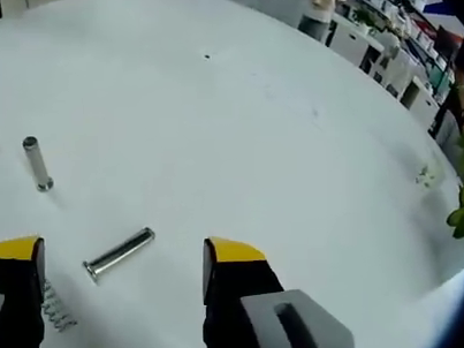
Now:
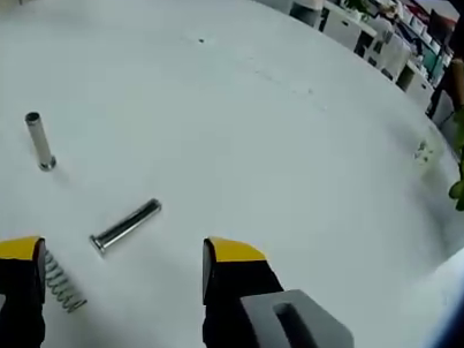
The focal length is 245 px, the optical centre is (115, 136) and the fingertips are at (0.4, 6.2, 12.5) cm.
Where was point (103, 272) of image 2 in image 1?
[95, 295]
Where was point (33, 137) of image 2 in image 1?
[31, 160]
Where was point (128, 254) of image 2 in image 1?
[121, 278]
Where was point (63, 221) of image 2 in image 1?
[59, 243]
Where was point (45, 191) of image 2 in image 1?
[42, 212]
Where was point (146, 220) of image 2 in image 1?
[139, 249]
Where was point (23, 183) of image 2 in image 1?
[20, 203]
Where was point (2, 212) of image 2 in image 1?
out of view
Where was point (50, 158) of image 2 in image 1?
[47, 179]
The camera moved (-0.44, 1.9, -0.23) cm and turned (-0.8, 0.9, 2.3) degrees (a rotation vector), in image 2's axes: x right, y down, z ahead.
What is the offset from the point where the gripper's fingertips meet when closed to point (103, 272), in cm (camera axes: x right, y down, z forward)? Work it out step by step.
Same point in image 1: (95, 295)
Lens distortion: too large to triangulate
Depth ~ 15.2 cm
Right of the camera ~ -0.9 cm
Down from the camera ~ 9.6 cm
Offset = (right, down, depth) - fingertips = (-0.9, 9.6, 15.2) - (0.4, 6.2, 12.5) = (-1.3, 3.4, 2.7) cm
Would the fingertips close on that exact spot? no
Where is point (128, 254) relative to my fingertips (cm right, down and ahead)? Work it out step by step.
Same point in image 1: (121, 278)
Lens distortion: too large to triangulate
Depth ~ 16.2 cm
Right of the camera ~ 0.9 cm
Down from the camera ~ 8.5 cm
Offset = (right, down, depth) - fingertips = (0.9, 8.5, 16.2) - (0.4, 6.2, 12.5) = (0.5, 2.3, 3.7) cm
Would the fingertips close on that exact spot? no
